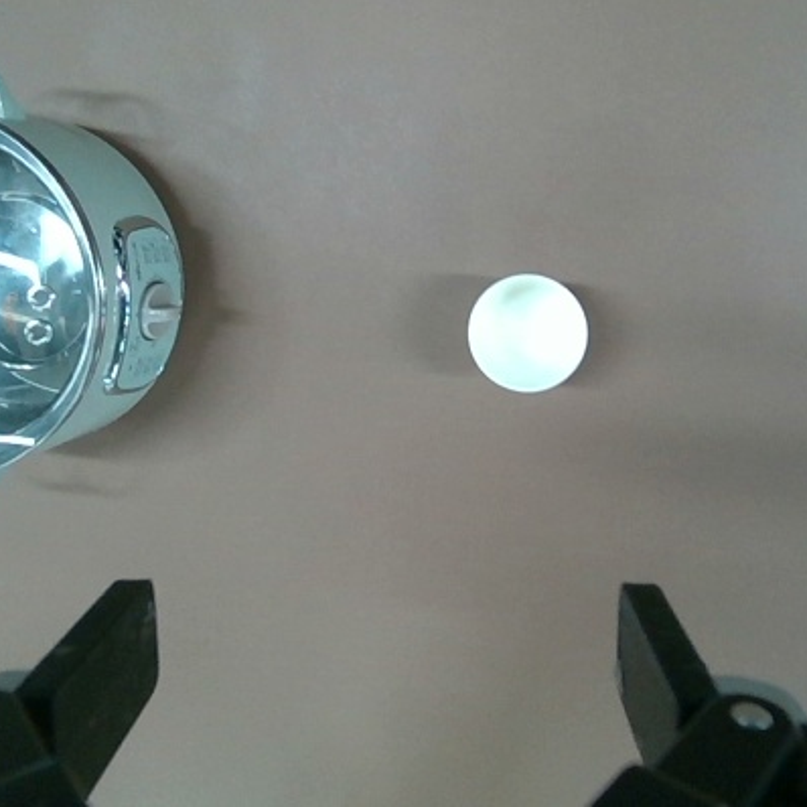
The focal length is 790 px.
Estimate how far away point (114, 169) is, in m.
0.552
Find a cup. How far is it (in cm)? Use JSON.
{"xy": [528, 333], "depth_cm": 51.2}
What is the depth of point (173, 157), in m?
0.608
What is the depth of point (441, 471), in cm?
61.7
